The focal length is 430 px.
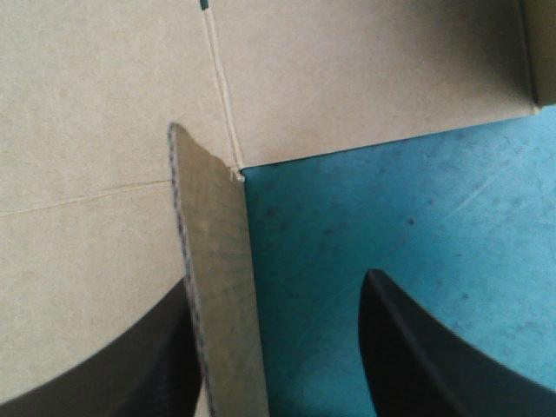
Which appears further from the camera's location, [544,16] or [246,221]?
[246,221]

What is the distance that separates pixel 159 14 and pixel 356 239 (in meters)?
0.115

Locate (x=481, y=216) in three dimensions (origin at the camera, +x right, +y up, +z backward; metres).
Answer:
(0.070, -0.010, -0.148)

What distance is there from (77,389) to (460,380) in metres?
0.060

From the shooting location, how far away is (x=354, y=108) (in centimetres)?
15.5

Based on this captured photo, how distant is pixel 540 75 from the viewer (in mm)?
135

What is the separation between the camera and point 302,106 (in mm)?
159

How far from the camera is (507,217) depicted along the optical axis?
14.6cm

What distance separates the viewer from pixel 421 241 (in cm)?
15.3

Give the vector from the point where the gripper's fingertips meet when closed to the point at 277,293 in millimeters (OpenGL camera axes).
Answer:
(-1, -9, -45)

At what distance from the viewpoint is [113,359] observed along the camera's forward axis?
0.076 metres

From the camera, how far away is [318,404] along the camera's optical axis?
16.7 cm

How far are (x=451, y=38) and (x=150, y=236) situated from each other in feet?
0.440

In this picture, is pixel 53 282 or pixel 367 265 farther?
pixel 53 282

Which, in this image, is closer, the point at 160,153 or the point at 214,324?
the point at 214,324

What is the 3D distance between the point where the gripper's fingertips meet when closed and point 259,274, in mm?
47

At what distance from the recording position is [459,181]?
149 mm

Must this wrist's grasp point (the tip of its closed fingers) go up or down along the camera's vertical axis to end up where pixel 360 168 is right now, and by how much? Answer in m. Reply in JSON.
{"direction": "up", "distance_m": 0.039}

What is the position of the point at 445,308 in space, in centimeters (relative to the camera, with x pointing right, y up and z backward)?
(5.9, -4.3, -15.3)

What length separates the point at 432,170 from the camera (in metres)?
0.151

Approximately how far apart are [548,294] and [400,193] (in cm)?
5.8

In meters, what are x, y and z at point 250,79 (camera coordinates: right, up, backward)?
(-0.010, 0.041, -0.163)

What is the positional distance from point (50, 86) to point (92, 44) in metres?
0.026

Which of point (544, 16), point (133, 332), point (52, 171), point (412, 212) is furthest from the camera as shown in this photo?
point (52, 171)

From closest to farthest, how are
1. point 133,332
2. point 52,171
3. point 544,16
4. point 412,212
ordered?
point 133,332, point 544,16, point 412,212, point 52,171

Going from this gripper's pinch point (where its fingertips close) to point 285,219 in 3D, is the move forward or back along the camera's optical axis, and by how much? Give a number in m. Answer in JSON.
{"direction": "forward", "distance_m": 0.042}

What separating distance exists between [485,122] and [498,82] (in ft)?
0.044
